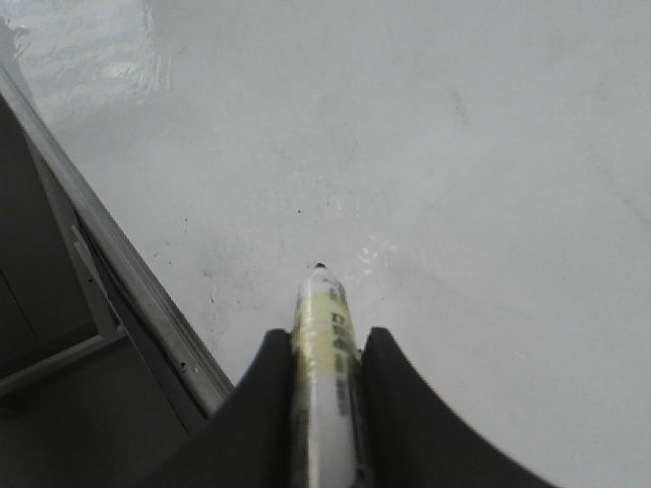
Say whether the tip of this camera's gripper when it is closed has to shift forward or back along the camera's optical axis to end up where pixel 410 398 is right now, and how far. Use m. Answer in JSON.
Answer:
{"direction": "back", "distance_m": 0.036}

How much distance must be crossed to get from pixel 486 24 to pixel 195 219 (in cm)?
19.7

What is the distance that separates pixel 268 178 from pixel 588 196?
6.56 inches

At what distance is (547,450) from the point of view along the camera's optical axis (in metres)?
0.188

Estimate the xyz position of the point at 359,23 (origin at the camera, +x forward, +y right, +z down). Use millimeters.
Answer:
(282, 17, -118)

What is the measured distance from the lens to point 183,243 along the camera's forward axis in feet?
1.029

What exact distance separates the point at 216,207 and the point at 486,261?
0.549 ft

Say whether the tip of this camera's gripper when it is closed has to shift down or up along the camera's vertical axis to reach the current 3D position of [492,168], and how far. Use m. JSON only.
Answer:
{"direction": "up", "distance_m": 0.061}

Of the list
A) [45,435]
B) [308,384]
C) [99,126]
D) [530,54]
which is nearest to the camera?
[308,384]

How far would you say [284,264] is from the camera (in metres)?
0.269

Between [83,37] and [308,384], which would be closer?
[308,384]

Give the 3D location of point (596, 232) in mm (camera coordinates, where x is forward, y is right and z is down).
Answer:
(196, 104, 0)

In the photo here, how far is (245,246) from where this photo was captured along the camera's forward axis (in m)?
0.287

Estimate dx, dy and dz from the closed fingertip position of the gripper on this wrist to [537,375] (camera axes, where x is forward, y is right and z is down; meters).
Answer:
(0.078, 0.080, 0.024)

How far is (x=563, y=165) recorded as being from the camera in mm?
208

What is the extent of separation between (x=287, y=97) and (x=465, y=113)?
11.1cm

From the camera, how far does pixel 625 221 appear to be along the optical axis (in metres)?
0.192

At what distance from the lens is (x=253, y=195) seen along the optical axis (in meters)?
0.293

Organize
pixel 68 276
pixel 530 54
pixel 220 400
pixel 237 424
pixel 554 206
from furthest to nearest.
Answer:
1. pixel 68 276
2. pixel 220 400
3. pixel 530 54
4. pixel 554 206
5. pixel 237 424

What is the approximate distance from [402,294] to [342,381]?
137 millimetres

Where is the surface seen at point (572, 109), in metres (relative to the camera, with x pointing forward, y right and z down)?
(0.212, 0.102, -0.052)

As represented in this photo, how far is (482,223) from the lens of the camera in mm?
220

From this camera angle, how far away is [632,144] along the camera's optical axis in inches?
7.76

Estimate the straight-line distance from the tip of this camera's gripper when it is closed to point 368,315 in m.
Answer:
0.122

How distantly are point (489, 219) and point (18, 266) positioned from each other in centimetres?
101.5

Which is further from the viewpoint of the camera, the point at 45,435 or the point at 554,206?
the point at 45,435

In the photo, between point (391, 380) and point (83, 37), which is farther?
point (83, 37)
